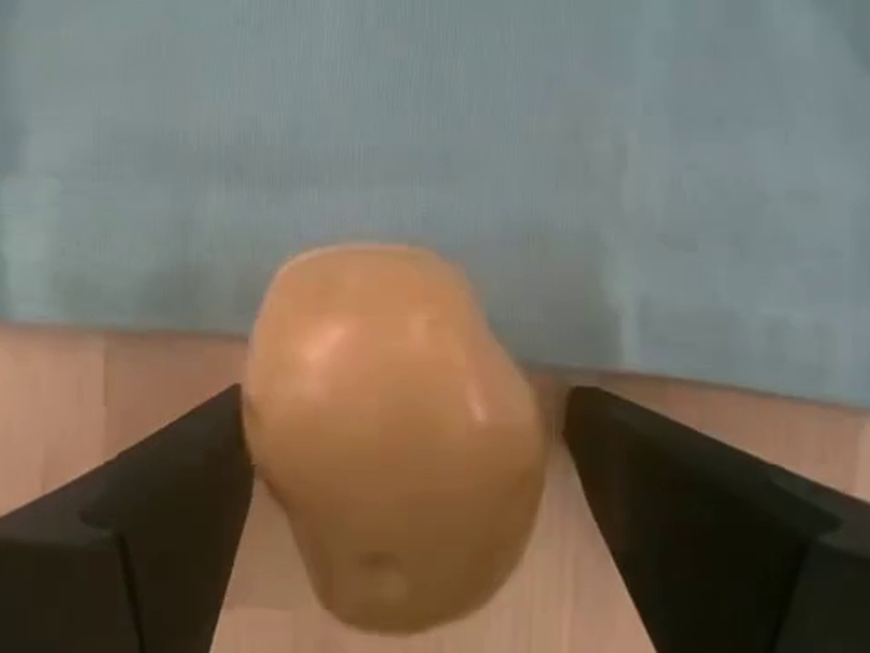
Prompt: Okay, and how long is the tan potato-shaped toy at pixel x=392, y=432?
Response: 6.4 centimetres end to end.

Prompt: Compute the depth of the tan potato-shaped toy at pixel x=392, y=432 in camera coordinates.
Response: The depth is 8.7 centimetres.

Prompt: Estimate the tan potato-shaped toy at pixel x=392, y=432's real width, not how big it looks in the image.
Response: I'd estimate 4.4 centimetres.

